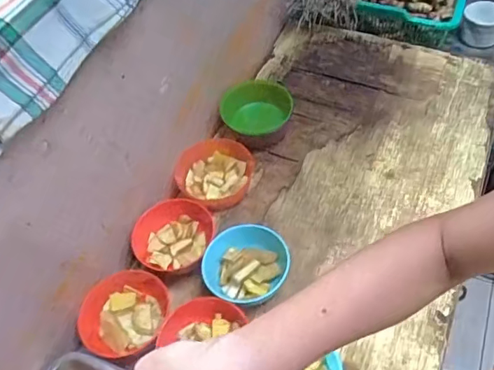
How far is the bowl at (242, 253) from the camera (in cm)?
69.3
